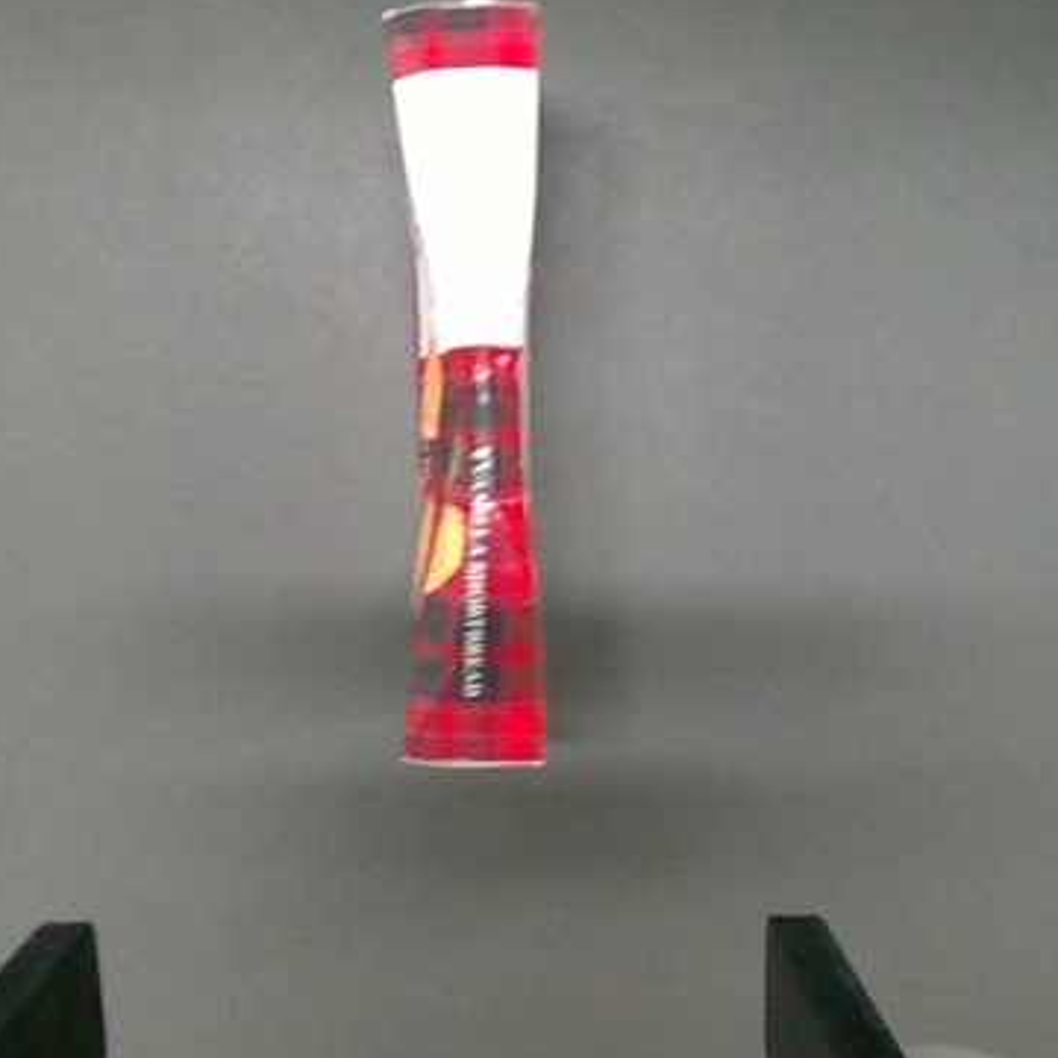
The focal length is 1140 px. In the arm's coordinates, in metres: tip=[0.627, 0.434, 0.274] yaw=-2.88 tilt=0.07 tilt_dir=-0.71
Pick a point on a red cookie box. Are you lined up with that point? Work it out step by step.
Red cookie box: pixel (465, 386)
Spot straight below the gripper: (485, 679)
Error right in the image ≈ -0.003 m
Error up in the image ≈ 0.084 m
Image right, in the arm's axes = (cos(yaw), sin(yaw)) = (cos(-2.88), sin(-2.88)) = (-0.966, -0.259)
Image up, in the arm's axes = (-sin(yaw), cos(yaw)) = (0.259, -0.966)
Move = error right × image right + error up × image up = -0.003 × (-0.966, -0.259) + 0.084 × (0.259, -0.966) = (0.025, -0.080) m
New position = tip + move = (0.627, 0.434) + (0.025, -0.080) = (0.652, 0.354) m
Distance to move = √(0.025² + (-0.080)²) = 0.084 m
Lined up (within 0.02 m)? 0.084 ≥ 0.02, so no
